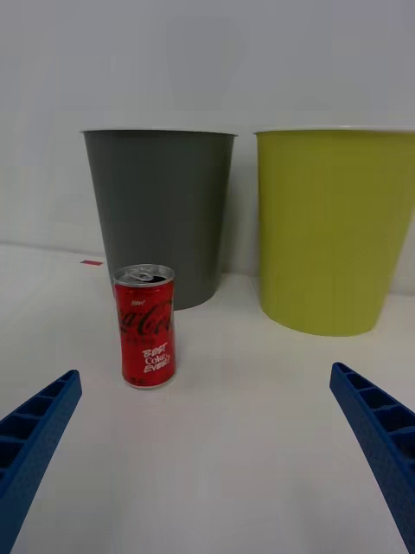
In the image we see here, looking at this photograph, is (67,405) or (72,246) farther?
(72,246)

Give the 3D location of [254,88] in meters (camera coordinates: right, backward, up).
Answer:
(0.070, -0.487, 0.274)

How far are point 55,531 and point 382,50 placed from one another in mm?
582

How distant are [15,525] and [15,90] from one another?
2.361 feet

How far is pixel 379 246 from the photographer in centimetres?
36.3

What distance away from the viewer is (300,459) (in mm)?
241

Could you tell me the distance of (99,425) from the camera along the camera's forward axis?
26.8cm

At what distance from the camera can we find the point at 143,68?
0.527 m

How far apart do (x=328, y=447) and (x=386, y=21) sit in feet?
1.609

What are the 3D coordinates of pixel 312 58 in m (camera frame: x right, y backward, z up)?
(0.143, -0.452, 0.295)

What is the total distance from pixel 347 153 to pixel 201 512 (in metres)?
0.315

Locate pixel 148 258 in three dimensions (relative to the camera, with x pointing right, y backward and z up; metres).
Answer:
(-0.073, -0.426, 0.024)

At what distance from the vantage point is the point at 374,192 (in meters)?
0.334

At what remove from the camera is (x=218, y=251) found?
1.598 ft

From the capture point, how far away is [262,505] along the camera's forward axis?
20.9cm

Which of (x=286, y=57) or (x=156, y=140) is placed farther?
(x=286, y=57)

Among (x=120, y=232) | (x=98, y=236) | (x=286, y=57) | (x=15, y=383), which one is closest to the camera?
(x=15, y=383)

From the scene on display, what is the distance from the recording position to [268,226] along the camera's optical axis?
406mm

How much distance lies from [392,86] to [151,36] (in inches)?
13.85

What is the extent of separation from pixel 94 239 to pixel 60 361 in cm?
37.1

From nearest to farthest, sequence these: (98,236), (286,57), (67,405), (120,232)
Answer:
(67,405), (120,232), (286,57), (98,236)

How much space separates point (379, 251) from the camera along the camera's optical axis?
14.42 inches

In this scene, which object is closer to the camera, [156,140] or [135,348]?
[135,348]
